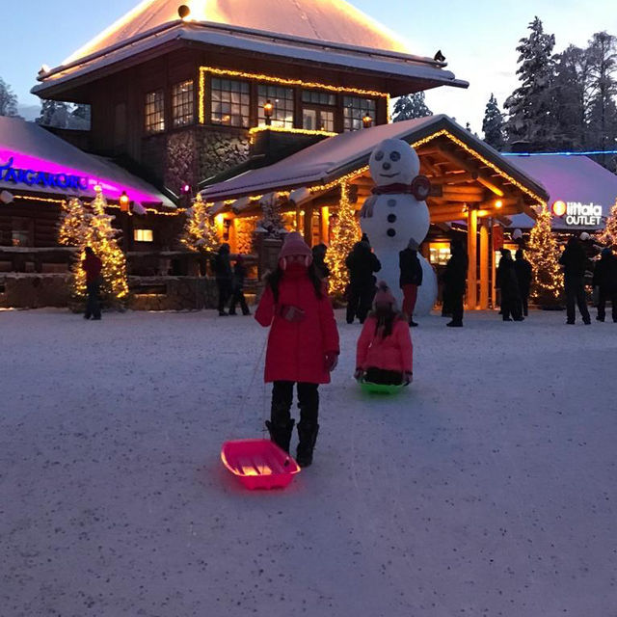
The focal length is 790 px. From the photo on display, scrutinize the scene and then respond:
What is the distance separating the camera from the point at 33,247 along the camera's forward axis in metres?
22.4

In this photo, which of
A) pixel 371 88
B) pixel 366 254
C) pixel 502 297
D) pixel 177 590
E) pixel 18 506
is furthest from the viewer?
pixel 371 88

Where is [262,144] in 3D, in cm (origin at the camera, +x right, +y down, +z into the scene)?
(-135, -484, 2336)

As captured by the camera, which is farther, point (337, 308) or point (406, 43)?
point (406, 43)

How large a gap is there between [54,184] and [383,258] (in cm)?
1030

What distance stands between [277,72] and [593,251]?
17.0 metres

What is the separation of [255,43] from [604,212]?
57.0 feet

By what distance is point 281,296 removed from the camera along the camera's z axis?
16.4ft

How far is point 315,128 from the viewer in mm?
24594

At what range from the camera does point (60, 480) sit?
15.2ft

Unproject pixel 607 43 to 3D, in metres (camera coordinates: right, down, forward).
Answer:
(19.66, -17.38, 52.06)

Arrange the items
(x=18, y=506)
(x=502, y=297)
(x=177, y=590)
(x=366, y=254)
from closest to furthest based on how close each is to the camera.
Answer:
(x=177, y=590), (x=18, y=506), (x=366, y=254), (x=502, y=297)

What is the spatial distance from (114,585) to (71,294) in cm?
1616

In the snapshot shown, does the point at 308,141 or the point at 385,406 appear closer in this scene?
the point at 385,406

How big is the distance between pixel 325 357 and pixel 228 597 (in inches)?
79.0

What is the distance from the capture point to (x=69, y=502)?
14.0 feet

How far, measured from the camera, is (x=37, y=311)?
1859 cm

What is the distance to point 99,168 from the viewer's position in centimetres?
2339

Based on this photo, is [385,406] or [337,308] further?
[337,308]

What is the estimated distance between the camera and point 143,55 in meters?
22.8

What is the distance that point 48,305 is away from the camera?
1991 cm

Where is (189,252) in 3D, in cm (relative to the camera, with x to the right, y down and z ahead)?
(-325, -154, 2166)

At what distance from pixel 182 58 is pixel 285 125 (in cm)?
358
